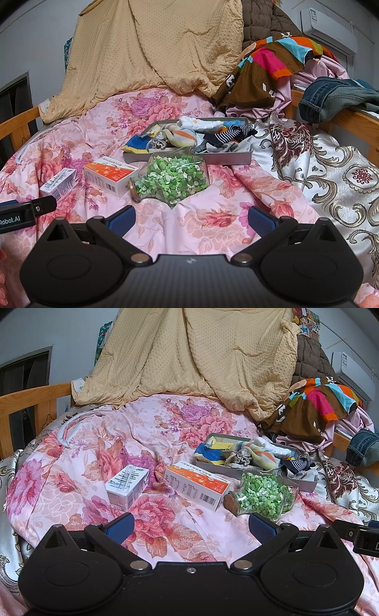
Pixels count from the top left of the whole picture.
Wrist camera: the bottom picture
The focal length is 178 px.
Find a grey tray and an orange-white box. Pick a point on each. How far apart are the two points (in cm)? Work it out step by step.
Grey tray: at (305, 484), depth ~ 40.5 cm
Orange-white box: at (197, 484), depth ~ 33.4 cm
Offset across the image ~ 29.7 cm
Depth offset = 40.5 - 33.4 = 7.1 cm
Total distance = sqrt(offset across the image**2 + depth offset**2) = sqrt(29.7**2 + 7.1**2) = 30.5 cm
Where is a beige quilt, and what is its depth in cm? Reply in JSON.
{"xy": [189, 355], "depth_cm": 85.2}
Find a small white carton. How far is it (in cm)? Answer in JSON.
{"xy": [128, 487], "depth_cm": 29.0}
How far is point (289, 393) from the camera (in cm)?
70.8
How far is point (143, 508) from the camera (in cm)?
29.6
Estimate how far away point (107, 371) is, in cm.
81.8
